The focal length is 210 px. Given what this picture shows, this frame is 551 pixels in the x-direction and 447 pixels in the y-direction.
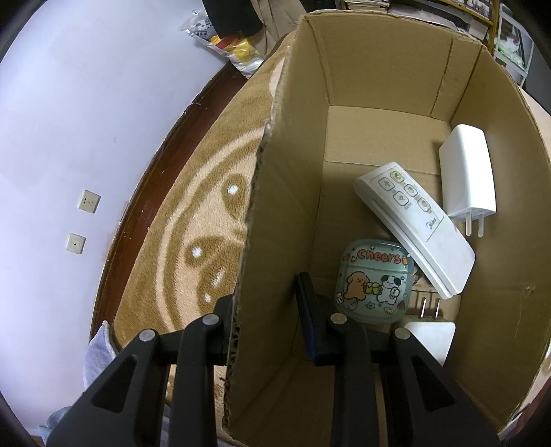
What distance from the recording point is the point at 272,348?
0.100 meters

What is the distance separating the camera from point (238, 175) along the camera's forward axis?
225 mm

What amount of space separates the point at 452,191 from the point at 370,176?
0.068 m

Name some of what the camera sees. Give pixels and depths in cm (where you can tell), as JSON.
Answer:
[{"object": "box", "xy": [272, 213], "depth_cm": 8.1}, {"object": "rug", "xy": [193, 220], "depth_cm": 23.1}, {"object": "remote", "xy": [416, 227], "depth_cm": 10.7}, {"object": "earbud case", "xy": [374, 282], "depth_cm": 11.8}, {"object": "white charger", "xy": [470, 175]}]

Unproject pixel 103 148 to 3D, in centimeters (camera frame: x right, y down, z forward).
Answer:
(-69.3, -30.9, 62.5)

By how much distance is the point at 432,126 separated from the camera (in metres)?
0.148

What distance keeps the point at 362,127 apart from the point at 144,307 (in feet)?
1.069

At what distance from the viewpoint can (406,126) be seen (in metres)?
0.157

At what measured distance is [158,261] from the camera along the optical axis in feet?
0.770

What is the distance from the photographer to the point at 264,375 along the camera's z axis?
0.093m

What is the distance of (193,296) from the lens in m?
0.207

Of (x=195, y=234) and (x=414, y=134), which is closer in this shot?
(x=414, y=134)

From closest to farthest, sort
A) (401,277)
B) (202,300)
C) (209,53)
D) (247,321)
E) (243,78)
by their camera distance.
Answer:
(247,321) < (401,277) < (202,300) < (209,53) < (243,78)

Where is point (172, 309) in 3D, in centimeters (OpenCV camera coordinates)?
(-11.6, 9.8, 21.1)

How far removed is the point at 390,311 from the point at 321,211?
0.305 feet

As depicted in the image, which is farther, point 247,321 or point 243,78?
point 243,78

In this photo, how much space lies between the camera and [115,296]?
873 millimetres

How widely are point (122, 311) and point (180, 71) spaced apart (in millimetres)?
991
